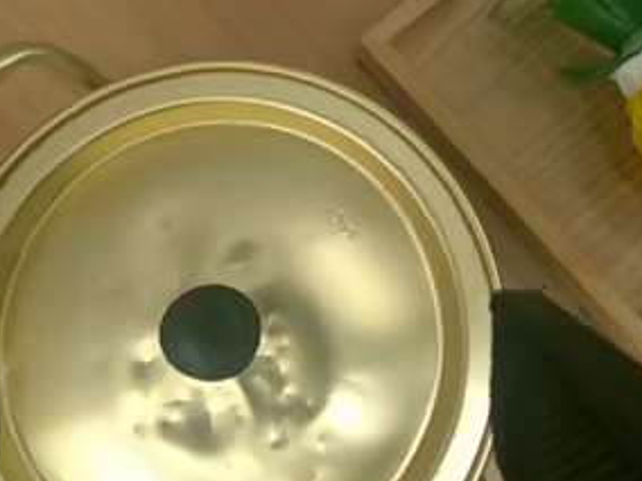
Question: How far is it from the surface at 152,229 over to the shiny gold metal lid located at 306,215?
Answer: 0.047 m

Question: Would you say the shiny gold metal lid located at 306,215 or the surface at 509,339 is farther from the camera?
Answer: The shiny gold metal lid located at 306,215

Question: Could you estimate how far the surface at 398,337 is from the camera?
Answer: 0.265 m

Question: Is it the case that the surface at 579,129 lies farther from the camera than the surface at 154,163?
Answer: Yes

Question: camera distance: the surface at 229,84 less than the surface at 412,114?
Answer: Yes

